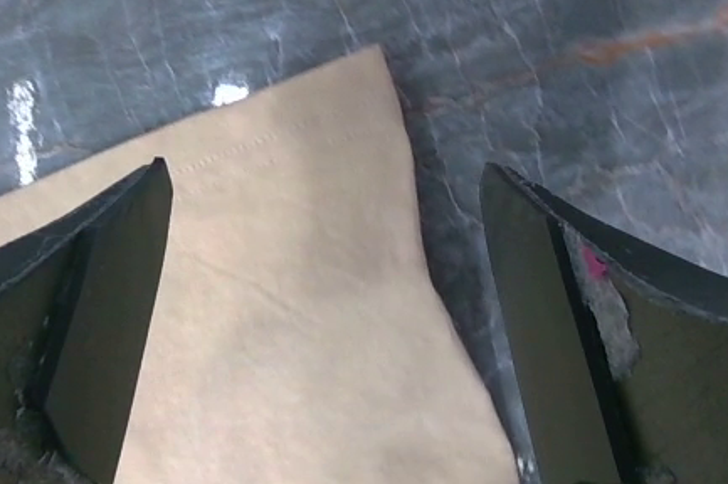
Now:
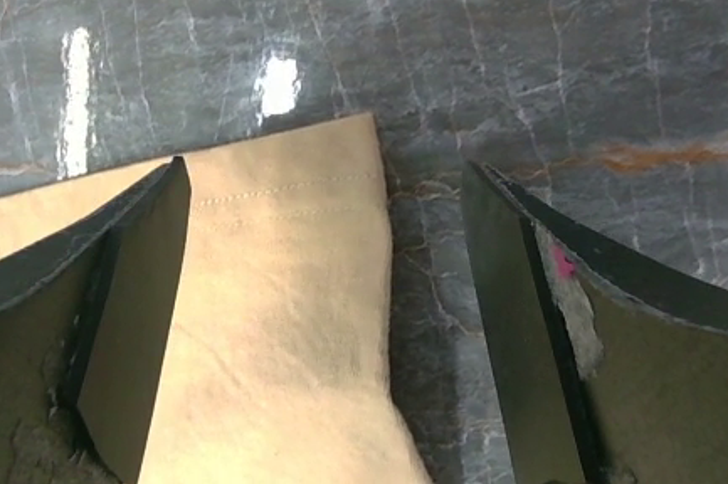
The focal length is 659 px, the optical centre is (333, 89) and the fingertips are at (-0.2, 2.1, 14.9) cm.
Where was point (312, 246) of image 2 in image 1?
[340, 170]
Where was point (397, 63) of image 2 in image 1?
out of view
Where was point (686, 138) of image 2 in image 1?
[644, 28]
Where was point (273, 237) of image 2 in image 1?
[303, 169]
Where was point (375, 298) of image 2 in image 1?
[405, 201]
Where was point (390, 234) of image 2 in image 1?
[410, 145]
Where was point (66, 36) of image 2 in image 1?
[87, 19]
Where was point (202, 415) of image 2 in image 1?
[256, 343]
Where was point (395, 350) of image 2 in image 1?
[427, 245]
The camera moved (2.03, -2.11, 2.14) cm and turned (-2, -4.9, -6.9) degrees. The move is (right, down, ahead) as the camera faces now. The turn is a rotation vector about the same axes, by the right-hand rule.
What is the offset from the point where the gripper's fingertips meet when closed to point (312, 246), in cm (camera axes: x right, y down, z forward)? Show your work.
In image 1: (340, 170)
Lens distortion: small
Corrected for the turn = (340, 170) rotated by (2, 4.9, 6.9) degrees = (388, 151)
Disparity in y = 151 - 246 = -95 px
Pixels from centre = 151 - 89 = 62 px
Depth = (focal length · move down - pixels from centre · move ahead) / disparity = (659 · (-2.11) - 62 · 2.14) / (-95) = (-1390.49 - 132.68) / (-95) = -1523.17 / (-95) = 16.0 cm
Right of the camera = (x - centre x) · depth / focal length = (312 - 333) · 16.0 / 659 = -0.5 cm
Down from the camera = (y - centre y) · depth / focal length = (246 - 89) · 16.0 / 659 = 3.8 cm
From the fingertips = (right, down, depth) - fingertips = (-0.5, 3.8, 16.0) - (-0.2, 2.1, 14.9) = (-0.3, 1.7, 1.1) cm
Between the fingers? no
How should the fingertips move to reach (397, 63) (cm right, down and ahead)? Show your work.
In image 1: out of view, so can't triangulate
Depth ≈ 15.4 cm
Right of the camera = (x - centre x) · depth / focal length = (397 - 333) · 15.4 / 659 = 1.5 cm
Down from the camera = (y - centre y) · depth / focal length = (63 - 89) · 15.4 / 659 = -0.6 cm
From the fingertips = (right, down, depth) - fingertips = (1.5, -0.6, 15.4) - (-0.2, 2.1, 14.9) = (1.7, -2.7, 0.5) cm
Between the fingers? no
